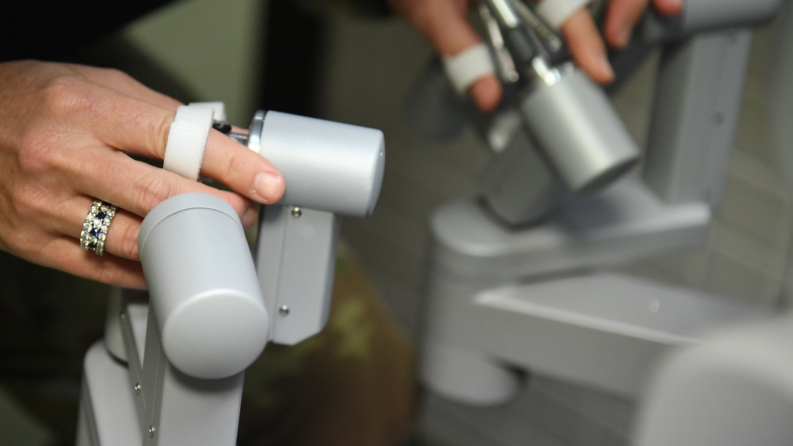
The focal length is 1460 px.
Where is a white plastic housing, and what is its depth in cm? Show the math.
Position in the image: (203, 286)
Edge pixels: (179, 194), (226, 375)
Span in pixels = √((226 − 179)² + (375 − 194)²) = 187 px
True span ≈ 6.5 cm
Depth = focal length × true span ÷ span in pixels = 1460 × 6.5 ÷ 187 = 50.7 cm
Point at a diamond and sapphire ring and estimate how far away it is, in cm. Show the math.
Position in the image: (96, 226)
Edge pixels: (89, 250), (104, 201)
Span in pixels = √((104 − 89)² + (250 − 201)²) = 51 px
True span ≈ 2.0 cm
Depth = focal length × true span ÷ span in pixels = 1460 × 2.0 ÷ 51 = 57.3 cm
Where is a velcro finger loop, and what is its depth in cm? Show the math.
Position in the image: (187, 140)
Edge pixels: (179, 175), (197, 105)
Span in pixels = √((197 − 179)² + (175 − 105)²) = 72 px
True span ≈ 2.8 cm
Depth = focal length × true span ÷ span in pixels = 1460 × 2.8 ÷ 72 = 56.8 cm
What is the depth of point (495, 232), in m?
0.761
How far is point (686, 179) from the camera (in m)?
0.754
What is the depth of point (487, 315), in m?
0.761
